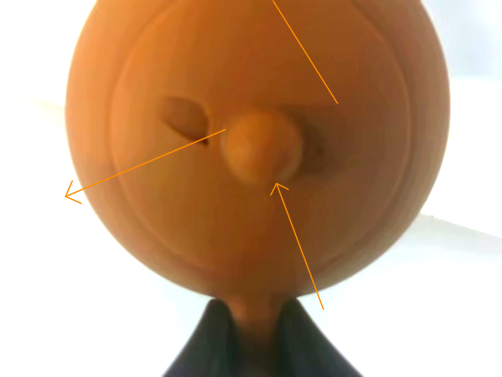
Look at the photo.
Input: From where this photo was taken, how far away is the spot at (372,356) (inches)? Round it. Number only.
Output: 12
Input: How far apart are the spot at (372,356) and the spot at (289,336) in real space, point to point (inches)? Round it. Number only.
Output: 9
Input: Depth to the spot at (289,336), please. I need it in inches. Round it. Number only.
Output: 4
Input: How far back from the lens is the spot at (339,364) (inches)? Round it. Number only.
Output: 3
